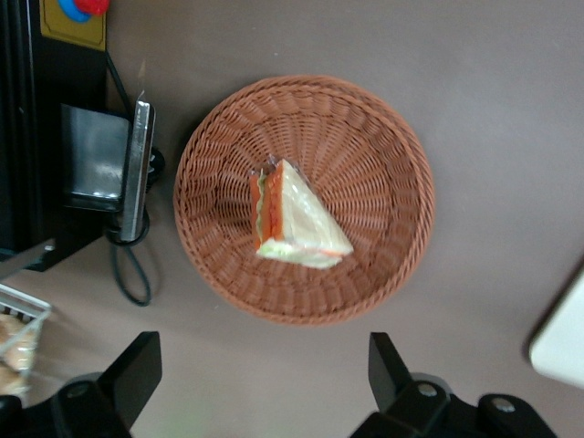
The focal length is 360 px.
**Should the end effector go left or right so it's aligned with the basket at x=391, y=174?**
Right

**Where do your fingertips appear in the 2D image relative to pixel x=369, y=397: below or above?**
Above

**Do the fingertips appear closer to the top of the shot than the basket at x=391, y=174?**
No

